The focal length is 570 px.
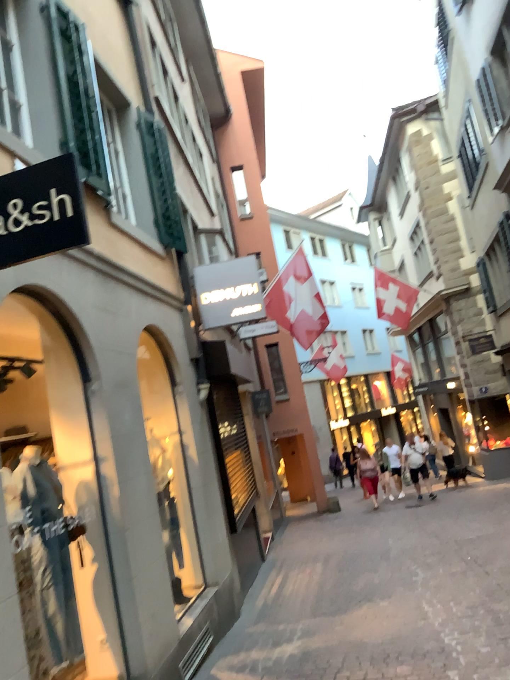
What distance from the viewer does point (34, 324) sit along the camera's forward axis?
4062 mm

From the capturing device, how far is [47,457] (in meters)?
4.03

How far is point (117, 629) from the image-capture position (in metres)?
3.83

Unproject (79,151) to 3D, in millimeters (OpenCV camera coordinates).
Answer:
(-1363, -1419, 4449)

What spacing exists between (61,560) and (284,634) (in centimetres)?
233

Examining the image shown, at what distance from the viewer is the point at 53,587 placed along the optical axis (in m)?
3.39

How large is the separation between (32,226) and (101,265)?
6.86 ft

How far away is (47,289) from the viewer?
367cm

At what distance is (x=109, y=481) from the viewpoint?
3941 millimetres

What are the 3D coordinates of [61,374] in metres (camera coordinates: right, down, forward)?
(-1.39, 0.30, 4.09)

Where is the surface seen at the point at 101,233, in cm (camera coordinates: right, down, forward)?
(-124, -80, 461)

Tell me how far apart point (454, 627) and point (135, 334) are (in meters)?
3.46

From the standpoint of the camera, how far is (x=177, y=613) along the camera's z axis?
448cm

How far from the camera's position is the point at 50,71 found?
4.41 metres

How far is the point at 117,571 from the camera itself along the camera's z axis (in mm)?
3852
